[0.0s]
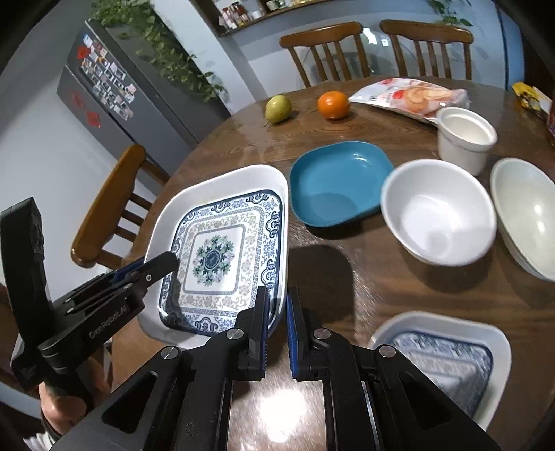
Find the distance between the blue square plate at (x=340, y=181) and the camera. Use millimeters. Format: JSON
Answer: {"result_mm": 262}
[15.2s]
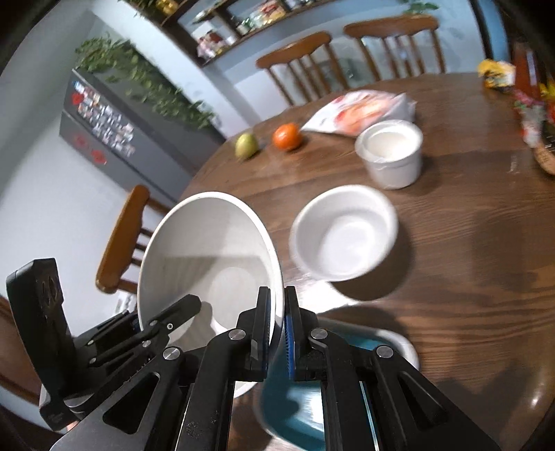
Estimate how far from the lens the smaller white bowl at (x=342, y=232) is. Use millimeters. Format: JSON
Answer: {"result_mm": 263}
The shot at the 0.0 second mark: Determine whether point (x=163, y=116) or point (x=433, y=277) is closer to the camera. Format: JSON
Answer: {"result": "point (x=433, y=277)"}
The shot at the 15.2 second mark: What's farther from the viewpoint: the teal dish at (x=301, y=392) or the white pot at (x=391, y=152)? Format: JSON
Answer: {"result": "white pot"}
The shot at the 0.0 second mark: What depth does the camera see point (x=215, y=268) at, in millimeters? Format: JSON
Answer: {"result_mm": 163}
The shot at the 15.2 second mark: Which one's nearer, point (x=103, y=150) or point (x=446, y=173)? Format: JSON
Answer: {"result": "point (x=446, y=173)"}
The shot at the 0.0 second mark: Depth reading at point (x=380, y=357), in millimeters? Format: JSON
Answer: {"result_mm": 63}
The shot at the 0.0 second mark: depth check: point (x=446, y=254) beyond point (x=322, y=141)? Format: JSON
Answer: {"result": false}
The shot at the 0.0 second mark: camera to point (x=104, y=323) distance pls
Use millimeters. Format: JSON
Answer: {"result_mm": 84}
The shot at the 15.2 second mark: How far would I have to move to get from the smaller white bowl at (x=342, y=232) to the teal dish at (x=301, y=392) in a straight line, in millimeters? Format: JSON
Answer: {"result_mm": 196}
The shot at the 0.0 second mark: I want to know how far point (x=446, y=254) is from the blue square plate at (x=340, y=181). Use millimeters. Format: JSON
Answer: {"result_mm": 160}
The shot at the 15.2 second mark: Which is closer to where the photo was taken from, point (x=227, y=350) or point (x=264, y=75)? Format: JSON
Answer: {"result": "point (x=227, y=350)"}
